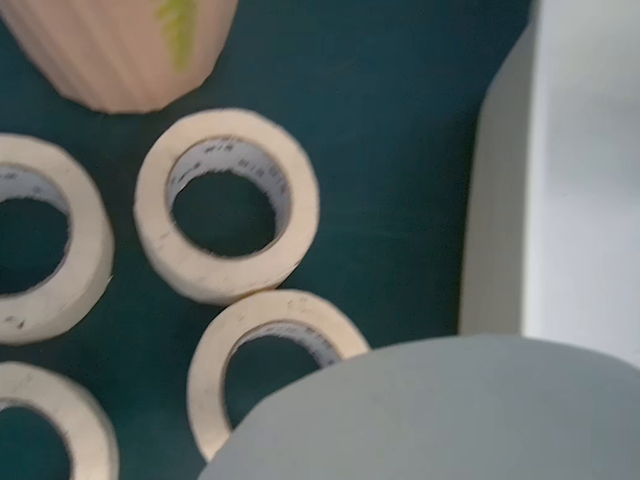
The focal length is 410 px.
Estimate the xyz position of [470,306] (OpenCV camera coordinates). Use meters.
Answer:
(0.094, 0.043, 0.291)

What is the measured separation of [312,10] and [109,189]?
0.211 m

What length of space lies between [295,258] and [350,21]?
0.206 m

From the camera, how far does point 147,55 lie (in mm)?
247

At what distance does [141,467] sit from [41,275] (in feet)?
0.431

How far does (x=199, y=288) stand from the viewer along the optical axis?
238 millimetres

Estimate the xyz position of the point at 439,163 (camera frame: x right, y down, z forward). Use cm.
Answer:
(8.6, -5.2, 35.1)

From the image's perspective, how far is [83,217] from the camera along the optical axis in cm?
22.2

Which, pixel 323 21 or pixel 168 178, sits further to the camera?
pixel 323 21

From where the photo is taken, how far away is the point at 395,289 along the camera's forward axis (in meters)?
0.308

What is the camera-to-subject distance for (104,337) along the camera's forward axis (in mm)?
237

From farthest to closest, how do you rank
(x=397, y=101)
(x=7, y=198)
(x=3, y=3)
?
1. (x=397, y=101)
2. (x=7, y=198)
3. (x=3, y=3)

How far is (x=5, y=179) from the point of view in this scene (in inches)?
9.02

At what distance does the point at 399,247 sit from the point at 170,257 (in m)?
0.167

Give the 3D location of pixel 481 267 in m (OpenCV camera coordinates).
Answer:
(0.097, 0.018, 0.287)

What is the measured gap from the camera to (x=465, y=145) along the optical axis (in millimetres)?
362

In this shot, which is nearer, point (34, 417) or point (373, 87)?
point (34, 417)

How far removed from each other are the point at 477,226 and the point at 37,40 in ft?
0.964

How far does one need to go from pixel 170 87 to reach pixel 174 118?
20 millimetres

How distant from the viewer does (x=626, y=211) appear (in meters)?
0.387

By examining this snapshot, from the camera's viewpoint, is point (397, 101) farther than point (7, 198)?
Yes

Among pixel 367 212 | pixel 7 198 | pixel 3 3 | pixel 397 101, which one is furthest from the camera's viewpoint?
pixel 397 101

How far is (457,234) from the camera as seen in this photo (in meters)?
0.337
